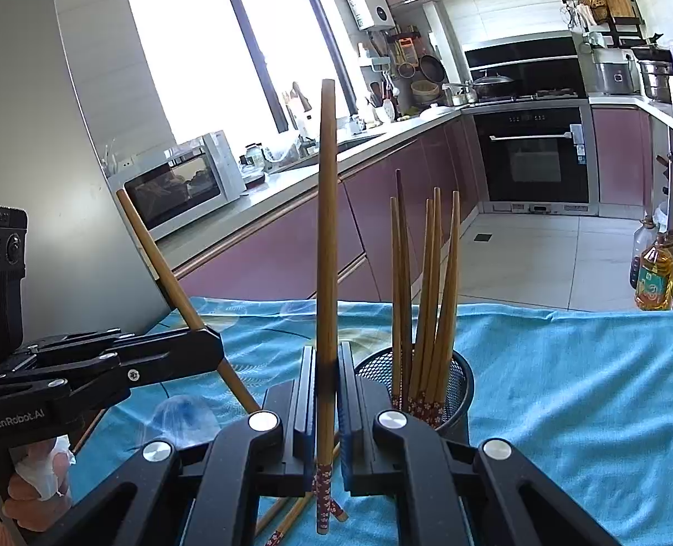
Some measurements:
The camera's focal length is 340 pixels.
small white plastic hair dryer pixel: not in the image
blue floral tablecloth position in the image: x=597, y=415
